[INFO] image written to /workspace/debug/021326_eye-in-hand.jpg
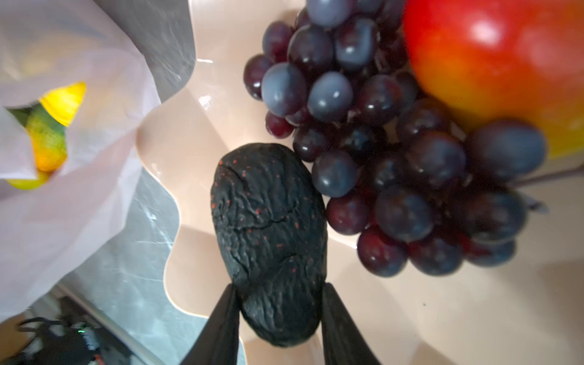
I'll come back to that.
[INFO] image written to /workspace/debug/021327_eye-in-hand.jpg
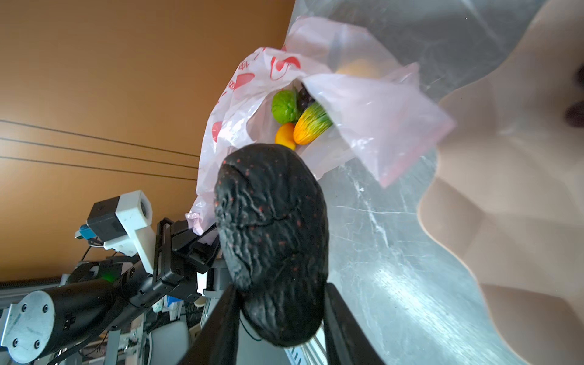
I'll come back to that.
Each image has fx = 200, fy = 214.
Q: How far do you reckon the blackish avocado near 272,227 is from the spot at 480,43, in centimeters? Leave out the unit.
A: 30.5
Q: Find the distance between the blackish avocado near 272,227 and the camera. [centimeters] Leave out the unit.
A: 8.5
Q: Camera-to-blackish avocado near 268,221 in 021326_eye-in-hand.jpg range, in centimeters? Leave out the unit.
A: 8.4
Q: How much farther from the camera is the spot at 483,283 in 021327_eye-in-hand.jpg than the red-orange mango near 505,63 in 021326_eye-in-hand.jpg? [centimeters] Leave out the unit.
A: 10.7
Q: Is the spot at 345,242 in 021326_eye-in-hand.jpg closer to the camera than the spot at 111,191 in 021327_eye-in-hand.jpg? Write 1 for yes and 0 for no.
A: 1
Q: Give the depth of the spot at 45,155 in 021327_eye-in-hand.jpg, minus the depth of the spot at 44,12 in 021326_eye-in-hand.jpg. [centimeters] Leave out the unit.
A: 30.6
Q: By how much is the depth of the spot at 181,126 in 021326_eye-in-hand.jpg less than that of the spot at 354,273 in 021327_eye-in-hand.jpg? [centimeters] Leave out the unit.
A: 17.9
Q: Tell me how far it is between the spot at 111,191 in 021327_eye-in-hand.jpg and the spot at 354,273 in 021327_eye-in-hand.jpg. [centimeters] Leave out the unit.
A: 63.3
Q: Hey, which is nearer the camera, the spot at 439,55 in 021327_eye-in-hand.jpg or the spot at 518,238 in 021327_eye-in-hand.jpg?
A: spot at 518,238 in 021327_eye-in-hand.jpg
